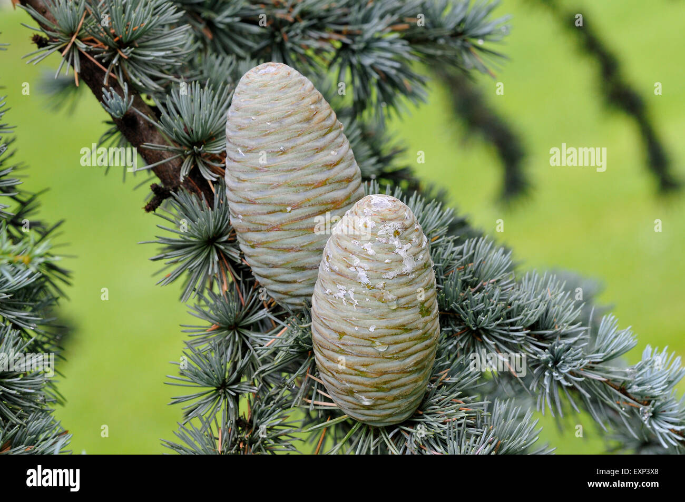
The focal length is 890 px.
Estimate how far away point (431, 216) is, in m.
0.35
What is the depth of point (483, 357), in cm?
33.4
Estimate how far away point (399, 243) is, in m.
0.29
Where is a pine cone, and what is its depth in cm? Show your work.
Location: (285, 178)
Opposite edges: (280, 63), (292, 303)
Size in pixels = √((292 − 280)² + (303 − 63)²) = 240 px
Physical size ≈ 8.3 cm
Depth = focal length × physical size / size in pixels = 890 × 8.3 / 240 = 30.8 cm
